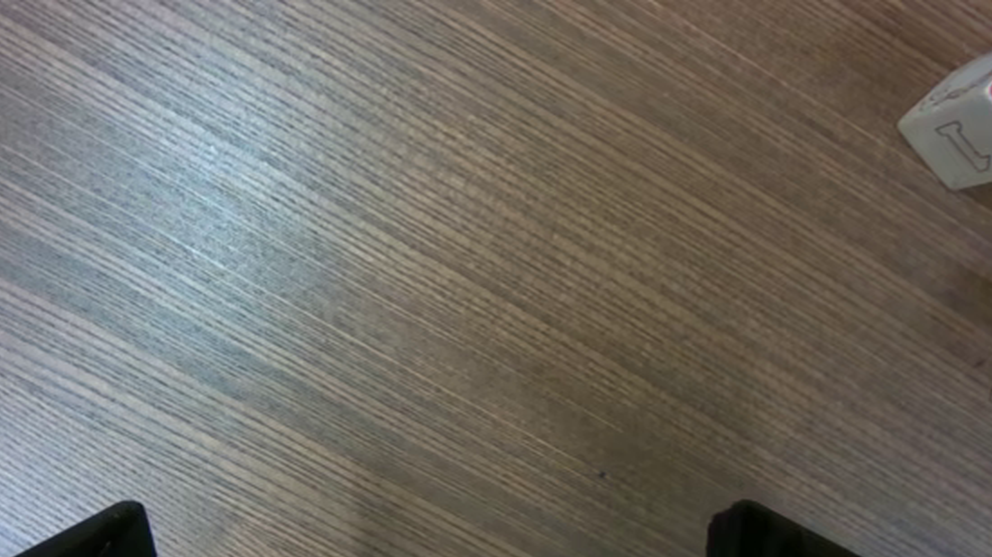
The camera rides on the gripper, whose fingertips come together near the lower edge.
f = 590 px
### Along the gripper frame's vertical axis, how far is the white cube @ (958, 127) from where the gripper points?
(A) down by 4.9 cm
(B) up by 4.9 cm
(B) up by 4.9 cm

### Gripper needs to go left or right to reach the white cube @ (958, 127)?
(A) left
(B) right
(B) right

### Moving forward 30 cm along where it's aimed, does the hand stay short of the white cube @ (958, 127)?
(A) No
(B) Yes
(A) No

